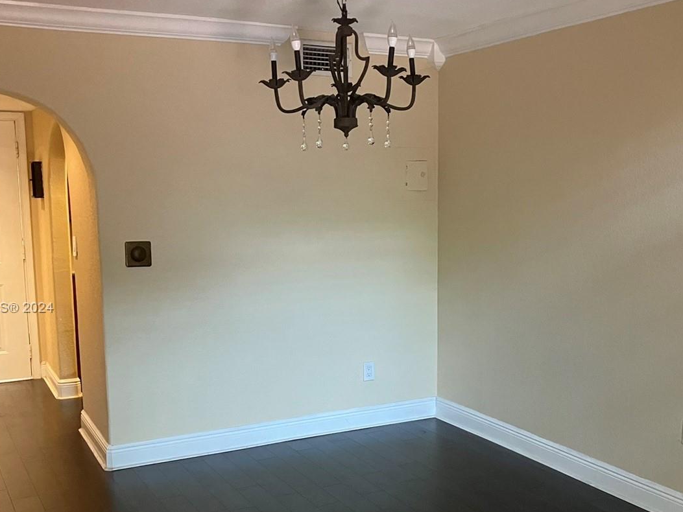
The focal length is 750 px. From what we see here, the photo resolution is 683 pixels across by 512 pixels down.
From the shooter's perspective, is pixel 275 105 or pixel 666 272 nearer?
pixel 666 272

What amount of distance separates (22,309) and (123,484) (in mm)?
2901

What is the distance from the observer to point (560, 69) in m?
3.88

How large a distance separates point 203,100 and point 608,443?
2.80 metres

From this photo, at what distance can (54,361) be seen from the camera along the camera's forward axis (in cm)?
585

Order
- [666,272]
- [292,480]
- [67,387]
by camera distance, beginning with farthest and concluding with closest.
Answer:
1. [67,387]
2. [292,480]
3. [666,272]

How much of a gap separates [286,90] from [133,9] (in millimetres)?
943

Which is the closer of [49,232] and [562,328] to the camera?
[562,328]

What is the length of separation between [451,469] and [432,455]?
23 cm

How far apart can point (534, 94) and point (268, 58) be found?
1500 mm

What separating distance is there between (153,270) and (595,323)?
235cm

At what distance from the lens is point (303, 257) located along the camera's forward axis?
4.51 metres

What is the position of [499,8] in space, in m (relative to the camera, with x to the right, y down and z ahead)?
(0.79, -1.23, 3.81)

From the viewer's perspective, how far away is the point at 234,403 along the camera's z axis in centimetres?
440

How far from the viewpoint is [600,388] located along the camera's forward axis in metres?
3.69

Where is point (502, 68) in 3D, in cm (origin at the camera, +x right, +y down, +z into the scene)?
(90, -105, 426)

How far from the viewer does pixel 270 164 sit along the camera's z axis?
4391 mm

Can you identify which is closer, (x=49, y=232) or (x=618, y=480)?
(x=618, y=480)

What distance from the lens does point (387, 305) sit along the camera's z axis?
478cm

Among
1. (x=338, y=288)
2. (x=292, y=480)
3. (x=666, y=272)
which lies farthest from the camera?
(x=338, y=288)

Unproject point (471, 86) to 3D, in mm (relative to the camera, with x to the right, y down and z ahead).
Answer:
(776, -1002, 4505)

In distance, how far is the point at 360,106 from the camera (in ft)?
15.0

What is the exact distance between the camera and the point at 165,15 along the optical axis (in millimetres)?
3978
